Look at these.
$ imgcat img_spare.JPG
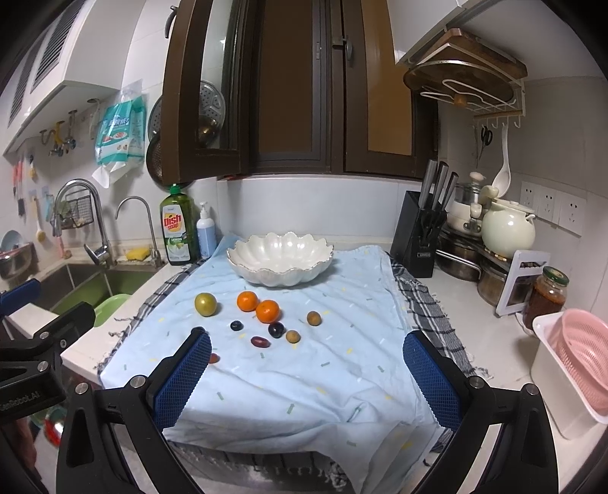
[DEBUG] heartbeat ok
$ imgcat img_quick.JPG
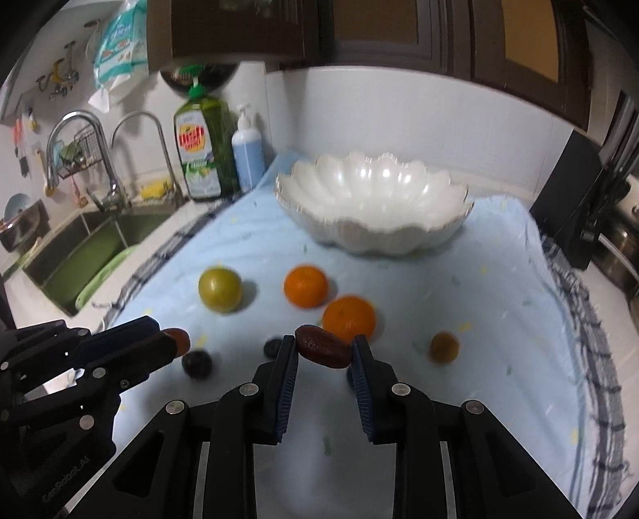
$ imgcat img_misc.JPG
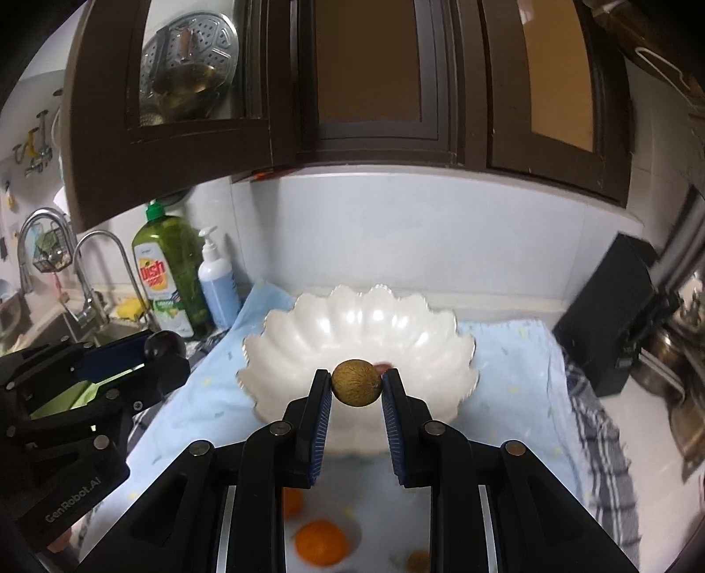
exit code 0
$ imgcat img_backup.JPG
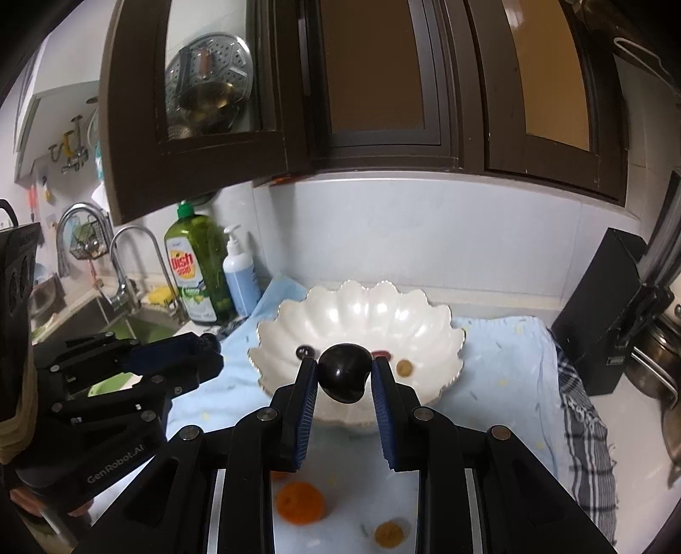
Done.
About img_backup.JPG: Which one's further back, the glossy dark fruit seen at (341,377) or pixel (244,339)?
Pixel (244,339)

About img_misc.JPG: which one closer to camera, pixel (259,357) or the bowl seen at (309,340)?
Pixel (259,357)

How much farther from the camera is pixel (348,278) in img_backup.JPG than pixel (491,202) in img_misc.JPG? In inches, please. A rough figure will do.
6 in

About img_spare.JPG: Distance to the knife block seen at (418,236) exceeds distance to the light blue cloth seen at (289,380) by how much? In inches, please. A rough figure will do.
About 11 in

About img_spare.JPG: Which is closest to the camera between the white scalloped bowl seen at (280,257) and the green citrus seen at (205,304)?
The green citrus

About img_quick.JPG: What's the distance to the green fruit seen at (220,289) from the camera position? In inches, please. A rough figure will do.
About 9 in

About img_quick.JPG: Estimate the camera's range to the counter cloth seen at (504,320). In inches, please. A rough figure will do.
About 8 in

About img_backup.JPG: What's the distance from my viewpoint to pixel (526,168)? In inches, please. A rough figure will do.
About 14 in

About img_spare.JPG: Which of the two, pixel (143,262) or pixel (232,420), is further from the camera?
Pixel (143,262)

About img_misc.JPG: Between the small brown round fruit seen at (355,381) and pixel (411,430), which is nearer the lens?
Pixel (411,430)

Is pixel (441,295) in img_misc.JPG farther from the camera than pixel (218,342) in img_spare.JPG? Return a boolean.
True

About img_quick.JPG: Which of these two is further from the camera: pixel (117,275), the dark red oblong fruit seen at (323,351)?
Pixel (117,275)

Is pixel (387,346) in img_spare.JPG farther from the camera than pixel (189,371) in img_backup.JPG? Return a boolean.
True

